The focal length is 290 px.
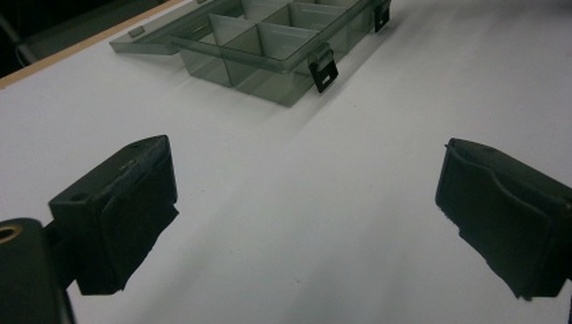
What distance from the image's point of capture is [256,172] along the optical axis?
192 millimetres

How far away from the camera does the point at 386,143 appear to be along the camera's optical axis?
0.640ft

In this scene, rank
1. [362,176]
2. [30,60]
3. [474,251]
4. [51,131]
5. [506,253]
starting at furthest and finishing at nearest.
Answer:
[30,60] > [51,131] > [362,176] > [474,251] > [506,253]

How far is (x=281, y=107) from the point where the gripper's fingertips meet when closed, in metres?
0.14

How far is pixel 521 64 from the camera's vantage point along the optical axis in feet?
0.78

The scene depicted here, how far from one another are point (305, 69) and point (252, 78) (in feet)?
0.15

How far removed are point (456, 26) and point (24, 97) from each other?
455mm

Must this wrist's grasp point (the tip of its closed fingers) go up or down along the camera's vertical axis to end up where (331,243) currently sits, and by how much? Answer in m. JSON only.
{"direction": "down", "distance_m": 0.047}

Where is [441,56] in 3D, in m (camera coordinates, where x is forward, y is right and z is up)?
(0.261, 0.140, 0.095)

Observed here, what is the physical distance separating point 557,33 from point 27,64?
175.4 cm

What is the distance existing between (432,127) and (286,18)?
17.4cm

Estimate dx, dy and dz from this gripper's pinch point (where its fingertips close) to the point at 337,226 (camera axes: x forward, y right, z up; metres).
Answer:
(0.050, 0.023, -0.039)

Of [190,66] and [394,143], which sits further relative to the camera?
[190,66]

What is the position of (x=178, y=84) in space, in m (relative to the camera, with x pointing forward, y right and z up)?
(0.285, -0.105, 0.076)

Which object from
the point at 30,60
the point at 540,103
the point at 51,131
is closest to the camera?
the point at 540,103

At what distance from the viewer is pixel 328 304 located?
131 millimetres

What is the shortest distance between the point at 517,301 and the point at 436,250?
0.04 m

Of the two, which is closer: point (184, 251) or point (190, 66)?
point (184, 251)

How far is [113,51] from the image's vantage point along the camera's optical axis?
0.36 meters

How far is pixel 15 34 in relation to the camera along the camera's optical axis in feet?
4.05

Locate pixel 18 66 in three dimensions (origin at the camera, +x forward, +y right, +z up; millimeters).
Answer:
(1300, -1197, 426)

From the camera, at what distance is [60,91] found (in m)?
0.31

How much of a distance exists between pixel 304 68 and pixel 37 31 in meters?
1.74

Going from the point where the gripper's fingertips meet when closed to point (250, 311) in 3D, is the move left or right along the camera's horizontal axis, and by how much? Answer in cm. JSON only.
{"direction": "left", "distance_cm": 2.1}

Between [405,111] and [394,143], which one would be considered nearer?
[394,143]

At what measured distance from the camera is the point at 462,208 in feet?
0.27

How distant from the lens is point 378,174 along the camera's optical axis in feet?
0.58
